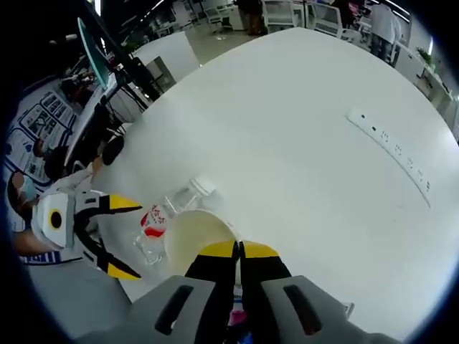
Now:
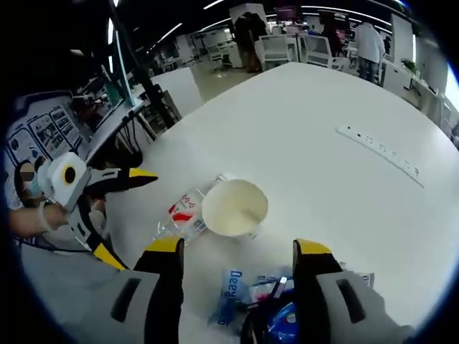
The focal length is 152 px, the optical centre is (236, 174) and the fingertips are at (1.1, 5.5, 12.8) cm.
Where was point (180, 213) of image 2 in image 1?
[151, 227]
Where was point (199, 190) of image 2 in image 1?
[169, 201]
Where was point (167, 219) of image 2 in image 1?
[141, 232]
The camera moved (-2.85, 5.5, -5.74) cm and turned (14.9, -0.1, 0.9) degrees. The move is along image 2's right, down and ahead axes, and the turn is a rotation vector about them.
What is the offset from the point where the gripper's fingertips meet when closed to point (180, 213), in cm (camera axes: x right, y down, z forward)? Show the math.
Same point in image 1: (151, 227)
Lens distortion: too large to triangulate
Depth by eye: about 19.7 cm
Right of the camera: about -7.9 cm
Down from the camera: about 5.4 cm
From the fingertips = (right, down, depth) - fingertips = (-7.9, 5.4, 19.7) - (1.1, 5.5, 12.8) = (-9.0, -0.1, 6.9) cm
Would closing now pinch that exact spot? no
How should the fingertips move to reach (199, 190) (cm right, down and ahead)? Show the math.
Same point in image 1: (169, 201)
Lens distortion: small
Corrected for the turn = (169, 201) rotated by (-14.9, 0.1, -0.9) degrees = (164, 246)
Shift in y = 246 - 190 = 56 px
Pixels from centre = 246 - 174 = 72 px
Depth = (focal length * move down - pixels from centre * move ahead) / shift = (152 * 5.5 - 72 * (-5.74)) / 56 = (836 - (-413.28)) / 56 = 1249.28 / 56 = 22.3 cm
Right of the camera: about -5.6 cm
Down from the camera: about 2.5 cm
From the fingertips = (right, down, depth) - fingertips = (-5.6, 2.5, 22.3) - (1.1, 5.5, 12.8) = (-6.7, -3.0, 9.5) cm
Would closing now pinch that exact spot? no
